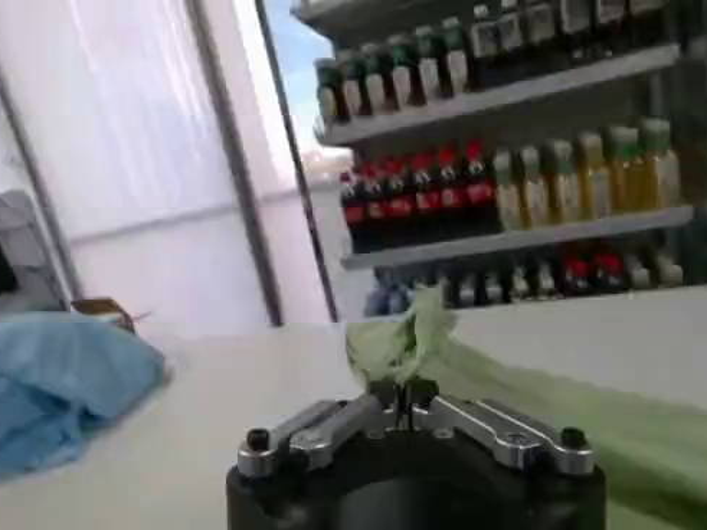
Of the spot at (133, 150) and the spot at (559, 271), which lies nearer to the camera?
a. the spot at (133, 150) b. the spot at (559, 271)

b

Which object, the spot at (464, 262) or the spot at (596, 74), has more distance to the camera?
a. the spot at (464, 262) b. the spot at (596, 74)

a

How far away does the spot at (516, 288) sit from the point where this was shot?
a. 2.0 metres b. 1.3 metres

b

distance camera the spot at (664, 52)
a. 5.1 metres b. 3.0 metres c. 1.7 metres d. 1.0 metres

d

